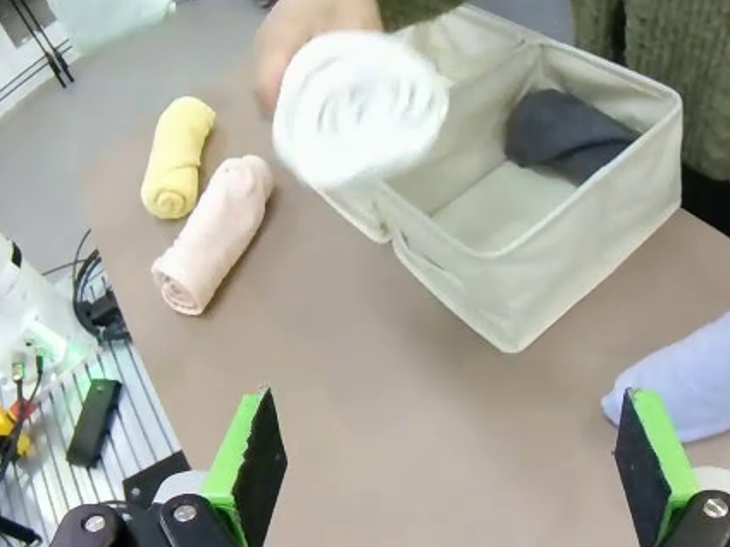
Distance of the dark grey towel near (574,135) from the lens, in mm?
Approximately 656 millimeters.

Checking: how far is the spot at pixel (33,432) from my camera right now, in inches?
Looks like 37.5 inches.

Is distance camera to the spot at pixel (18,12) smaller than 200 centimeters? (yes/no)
No

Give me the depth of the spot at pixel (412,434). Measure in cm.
About 59.1 centimeters.

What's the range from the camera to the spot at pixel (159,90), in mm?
About 3179 millimeters.

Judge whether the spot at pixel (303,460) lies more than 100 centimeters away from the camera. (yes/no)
No

